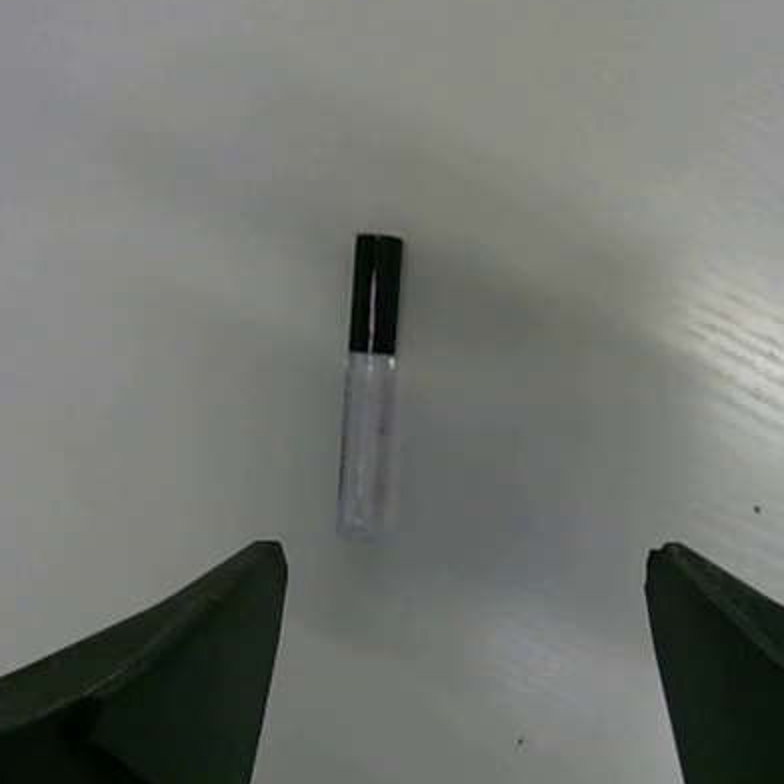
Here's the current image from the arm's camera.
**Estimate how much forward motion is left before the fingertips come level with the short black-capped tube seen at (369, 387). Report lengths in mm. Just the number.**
83

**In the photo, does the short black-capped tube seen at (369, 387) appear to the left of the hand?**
Yes.

